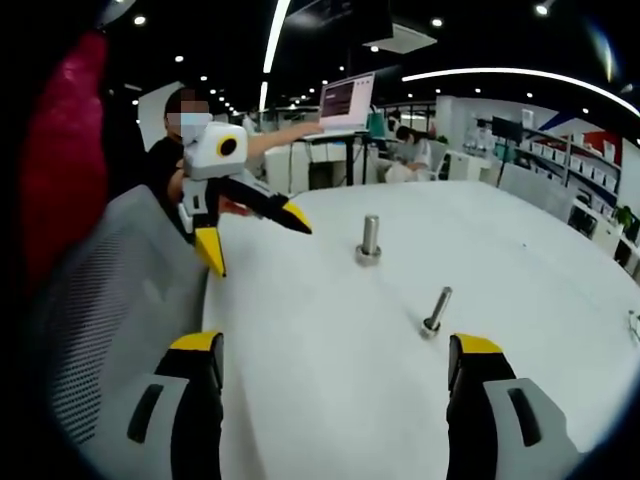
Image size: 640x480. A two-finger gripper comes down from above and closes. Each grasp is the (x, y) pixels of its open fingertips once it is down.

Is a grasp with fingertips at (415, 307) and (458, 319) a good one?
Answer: Yes

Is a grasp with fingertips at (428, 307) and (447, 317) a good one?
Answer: Yes

